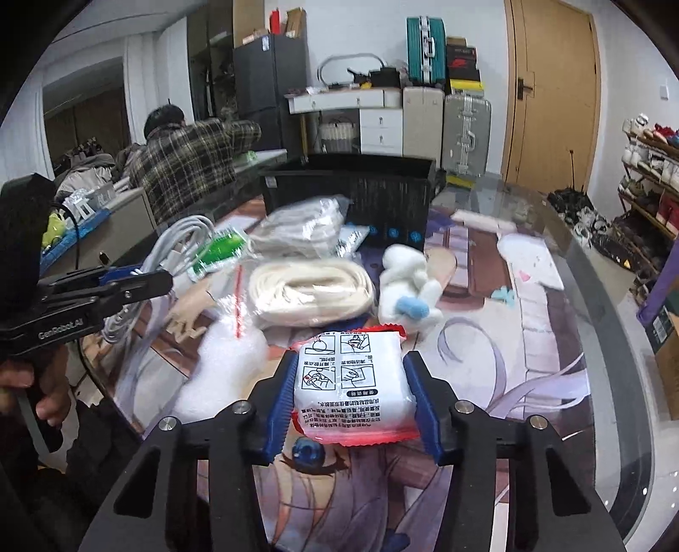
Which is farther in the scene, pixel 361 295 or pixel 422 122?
pixel 422 122

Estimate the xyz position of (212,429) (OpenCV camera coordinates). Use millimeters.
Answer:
(-41, 40, 62)

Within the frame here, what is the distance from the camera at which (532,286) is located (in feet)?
0.679

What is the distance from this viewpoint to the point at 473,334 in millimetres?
170

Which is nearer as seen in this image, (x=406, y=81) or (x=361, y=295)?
(x=361, y=295)

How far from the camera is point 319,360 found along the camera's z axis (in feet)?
0.372

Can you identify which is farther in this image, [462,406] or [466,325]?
[466,325]

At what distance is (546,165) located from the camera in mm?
1648

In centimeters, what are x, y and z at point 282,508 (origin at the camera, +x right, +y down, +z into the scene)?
(-3.3, 10.2, 9.0)

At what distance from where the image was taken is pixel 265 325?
0.509 feet

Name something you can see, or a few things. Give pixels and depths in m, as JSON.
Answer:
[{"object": "open black box", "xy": [352, 191], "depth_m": 0.229}, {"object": "bagged cream strap", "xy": [309, 292], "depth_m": 0.167}, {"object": "white plush toy", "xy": [407, 284], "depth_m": 0.173}, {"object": "printed mat", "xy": [530, 361], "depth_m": 0.146}]

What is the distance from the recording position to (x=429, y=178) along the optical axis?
21.1 cm

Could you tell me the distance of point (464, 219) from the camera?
314mm

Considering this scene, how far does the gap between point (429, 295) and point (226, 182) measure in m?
0.853

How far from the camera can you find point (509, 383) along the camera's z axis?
0.137m

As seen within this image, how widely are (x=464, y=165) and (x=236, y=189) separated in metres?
1.731

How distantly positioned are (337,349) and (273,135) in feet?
8.118

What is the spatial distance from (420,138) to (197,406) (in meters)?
2.056
